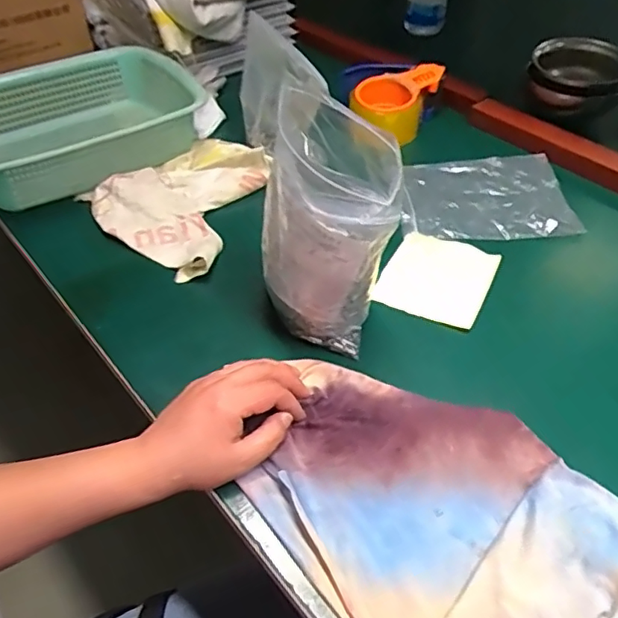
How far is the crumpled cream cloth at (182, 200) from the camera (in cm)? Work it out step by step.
Endpoints: (265, 152), (174, 280)
True size ≈ 18.3 cm
Size in pixels = √((265 - 174)² + (280 - 152)²) = 157 px
Focal length ≈ 560 px
Depth = focal length · true size / size in pixels = 560 · 18.3 / 157 = 65.3 cm
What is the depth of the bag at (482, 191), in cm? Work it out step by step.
Endpoints: (402, 232), (580, 219)
True size ≈ 20.9 cm
Size in pixels = √((580 - 402)² + (232 - 219)²) = 178 px
Depth = focal length · true size / size in pixels = 560 · 20.9 / 178 = 65.8 cm
